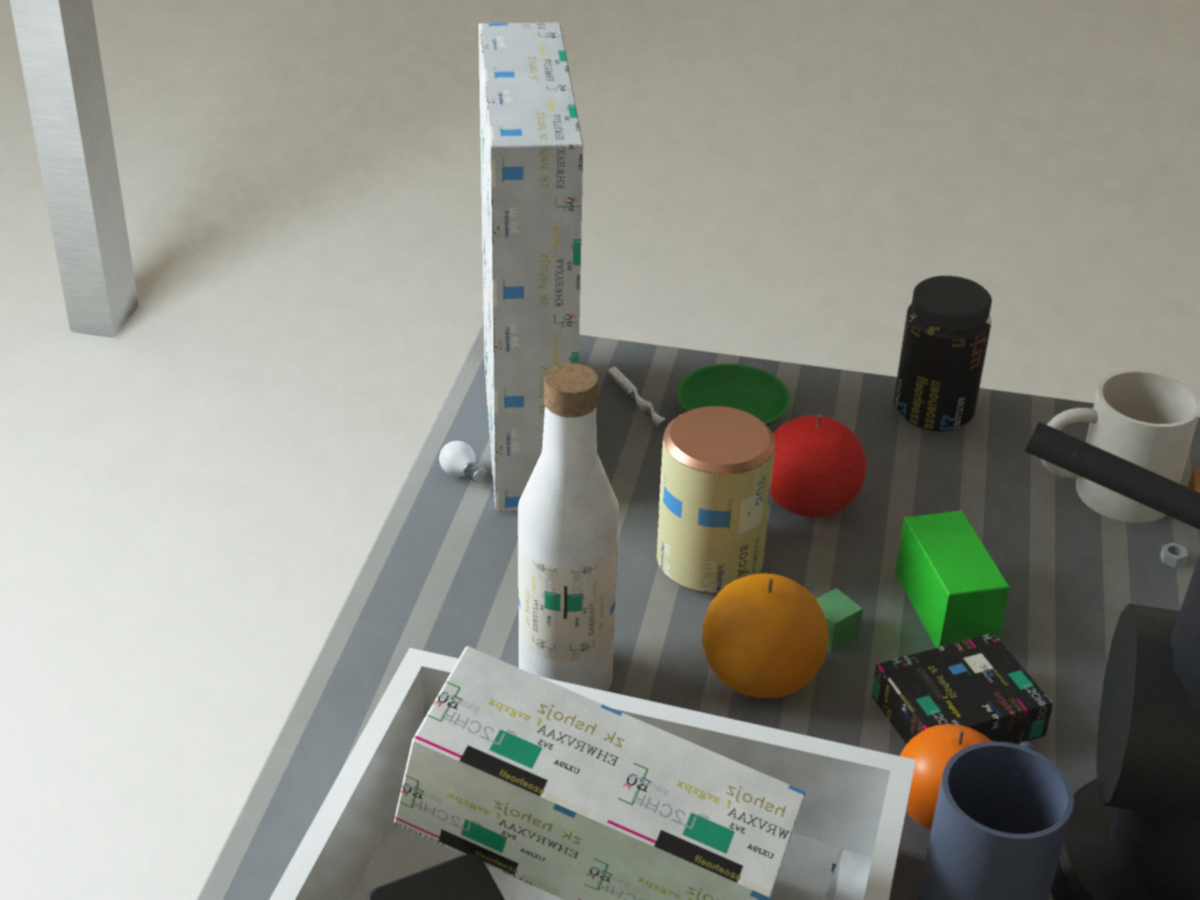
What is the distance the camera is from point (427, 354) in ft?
8.457

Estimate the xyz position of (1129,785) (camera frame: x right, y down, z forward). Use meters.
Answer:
(0.267, 0.169, 0.883)

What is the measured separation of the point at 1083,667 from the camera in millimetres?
1147

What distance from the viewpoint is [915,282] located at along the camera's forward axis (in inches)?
109.43

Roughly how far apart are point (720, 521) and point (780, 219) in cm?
184.6

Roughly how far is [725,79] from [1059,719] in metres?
2.440

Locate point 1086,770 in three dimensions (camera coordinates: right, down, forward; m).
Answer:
(0.298, 0.196, 1.073)

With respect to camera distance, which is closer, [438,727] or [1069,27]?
[438,727]

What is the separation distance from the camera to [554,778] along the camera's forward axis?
87.0 cm

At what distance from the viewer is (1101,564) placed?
4.044ft

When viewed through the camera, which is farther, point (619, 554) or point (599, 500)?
point (619, 554)

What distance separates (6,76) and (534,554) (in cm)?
263.2

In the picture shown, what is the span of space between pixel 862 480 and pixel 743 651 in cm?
22.3

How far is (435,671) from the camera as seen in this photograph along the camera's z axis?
1.024 m

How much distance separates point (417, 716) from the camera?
1036 millimetres

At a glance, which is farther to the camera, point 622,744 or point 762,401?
point 762,401

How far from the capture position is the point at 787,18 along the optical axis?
363.1 centimetres
